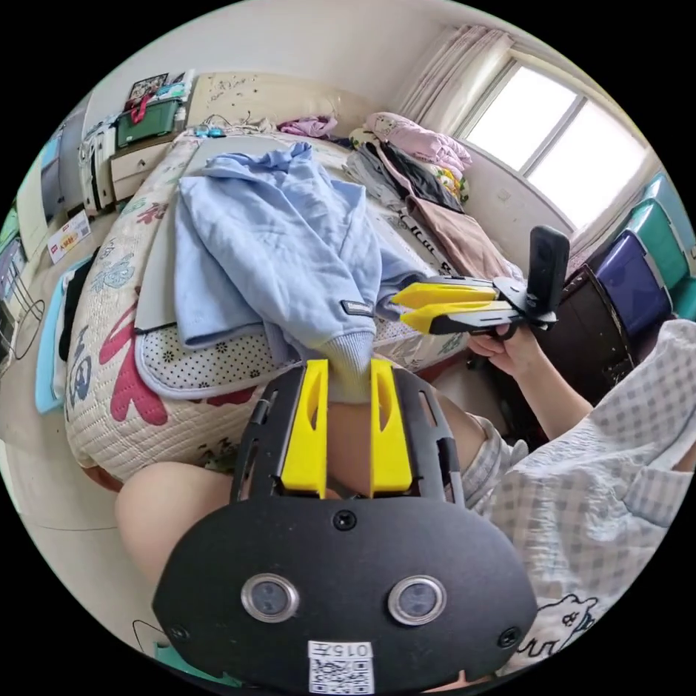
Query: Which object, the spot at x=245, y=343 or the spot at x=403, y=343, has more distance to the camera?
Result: The farther one is the spot at x=403, y=343.
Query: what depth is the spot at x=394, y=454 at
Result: That's 0.067 m.
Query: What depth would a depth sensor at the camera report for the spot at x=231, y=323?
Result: It's 0.150 m away.
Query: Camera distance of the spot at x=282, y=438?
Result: 0.072 m.
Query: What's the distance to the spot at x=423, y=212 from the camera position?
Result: Its depth is about 0.448 m.
